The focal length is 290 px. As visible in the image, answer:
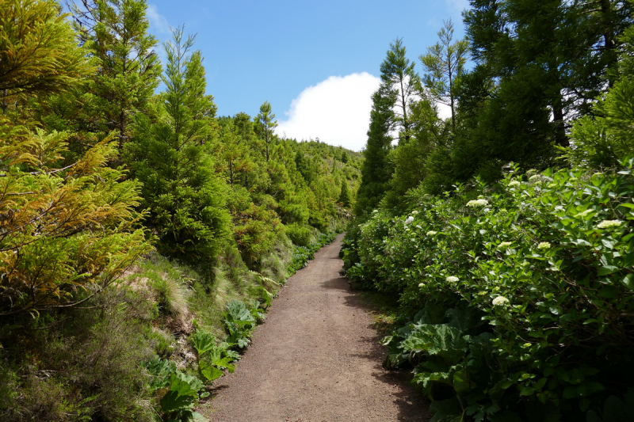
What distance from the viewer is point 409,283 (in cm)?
548

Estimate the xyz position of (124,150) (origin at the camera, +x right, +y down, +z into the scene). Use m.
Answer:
(-4.59, -1.46, 6.90)

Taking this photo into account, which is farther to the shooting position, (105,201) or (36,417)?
(105,201)

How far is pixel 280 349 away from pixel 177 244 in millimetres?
3208

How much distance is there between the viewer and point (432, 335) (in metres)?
3.73

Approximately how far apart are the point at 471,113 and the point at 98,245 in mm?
8857

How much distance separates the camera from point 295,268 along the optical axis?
14.6 metres

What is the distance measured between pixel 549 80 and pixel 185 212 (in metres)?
7.44

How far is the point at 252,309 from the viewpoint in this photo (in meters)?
7.59

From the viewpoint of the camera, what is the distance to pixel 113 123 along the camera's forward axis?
24.3 feet

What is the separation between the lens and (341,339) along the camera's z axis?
6293 millimetres

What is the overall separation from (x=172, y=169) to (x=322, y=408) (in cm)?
563

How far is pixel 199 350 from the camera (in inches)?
190

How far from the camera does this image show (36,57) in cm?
230

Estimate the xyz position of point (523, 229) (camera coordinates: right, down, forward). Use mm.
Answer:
(1979, 175, 2768)

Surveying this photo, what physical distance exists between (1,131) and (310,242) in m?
18.7

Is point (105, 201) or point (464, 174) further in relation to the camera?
point (464, 174)

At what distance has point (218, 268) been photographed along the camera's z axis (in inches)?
299

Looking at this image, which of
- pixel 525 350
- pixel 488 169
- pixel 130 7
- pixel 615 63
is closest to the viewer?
pixel 525 350

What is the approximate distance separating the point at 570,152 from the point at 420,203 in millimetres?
3573

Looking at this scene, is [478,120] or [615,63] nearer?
[615,63]

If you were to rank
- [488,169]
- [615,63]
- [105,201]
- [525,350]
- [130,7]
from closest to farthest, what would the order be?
1. [525,350]
2. [105,201]
3. [615,63]
4. [488,169]
5. [130,7]

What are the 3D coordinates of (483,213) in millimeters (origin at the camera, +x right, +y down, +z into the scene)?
(2125, 30, 3678)
